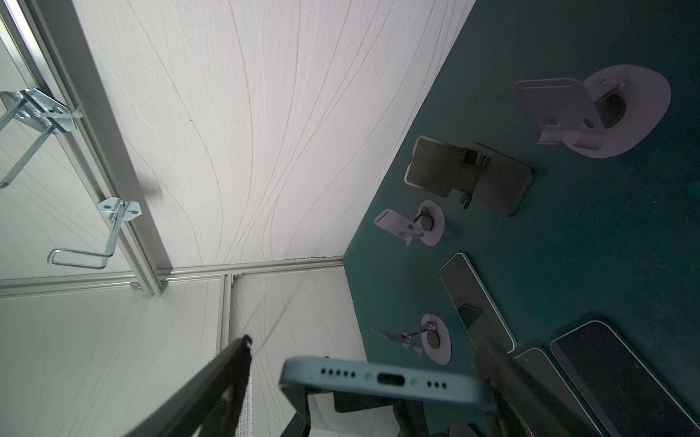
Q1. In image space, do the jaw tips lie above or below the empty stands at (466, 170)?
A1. below

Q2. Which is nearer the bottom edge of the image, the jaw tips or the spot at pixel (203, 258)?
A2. the jaw tips

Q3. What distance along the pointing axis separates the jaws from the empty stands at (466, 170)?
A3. approximately 25.2 cm

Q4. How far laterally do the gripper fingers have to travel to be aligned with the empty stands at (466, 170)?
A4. right 14.2 cm

